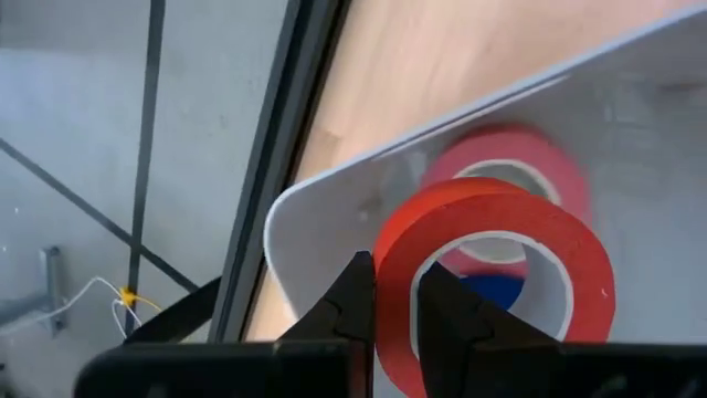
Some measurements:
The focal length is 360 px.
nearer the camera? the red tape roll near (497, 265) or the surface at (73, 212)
The red tape roll near (497, 265), by the look of it.
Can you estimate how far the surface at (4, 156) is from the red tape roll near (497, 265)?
It's about 281cm.
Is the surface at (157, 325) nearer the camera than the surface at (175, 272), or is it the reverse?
The surface at (157, 325) is nearer the lens.
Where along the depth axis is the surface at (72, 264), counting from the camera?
It's about 206cm away.
